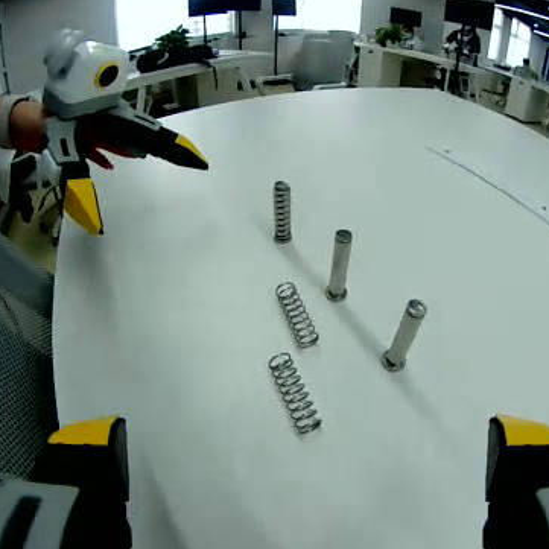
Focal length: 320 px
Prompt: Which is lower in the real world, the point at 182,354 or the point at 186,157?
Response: point at 182,354

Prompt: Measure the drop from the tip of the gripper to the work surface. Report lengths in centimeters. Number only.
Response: 5.9

